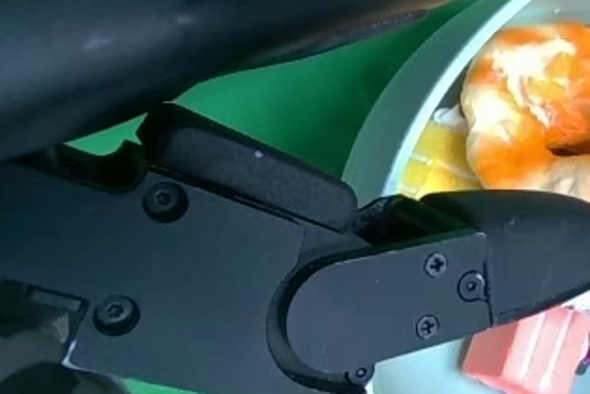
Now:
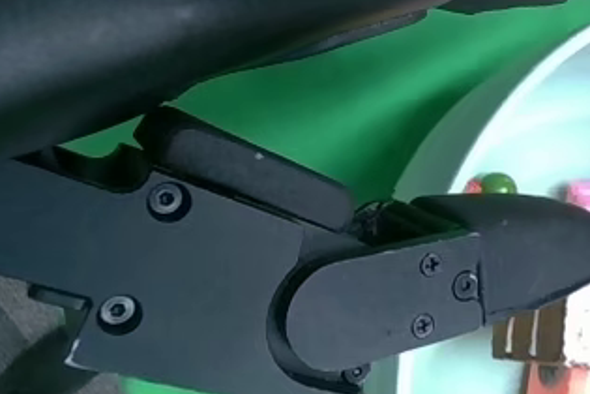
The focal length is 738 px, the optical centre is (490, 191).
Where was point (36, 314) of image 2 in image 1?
hidden
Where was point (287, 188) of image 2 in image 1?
on the gripper
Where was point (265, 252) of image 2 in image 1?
on the gripper
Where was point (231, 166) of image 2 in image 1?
on the gripper
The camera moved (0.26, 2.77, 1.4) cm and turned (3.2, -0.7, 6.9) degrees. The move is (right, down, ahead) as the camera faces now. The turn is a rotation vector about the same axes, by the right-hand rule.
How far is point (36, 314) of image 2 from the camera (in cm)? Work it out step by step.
Same point in image 1: hidden, so can't triangulate
Estimated depth ≈ 81.5 cm
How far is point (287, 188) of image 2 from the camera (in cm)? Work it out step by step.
Same point in image 1: it moves with the camera, so can't triangulate
Estimated depth ≈ 11.3 cm
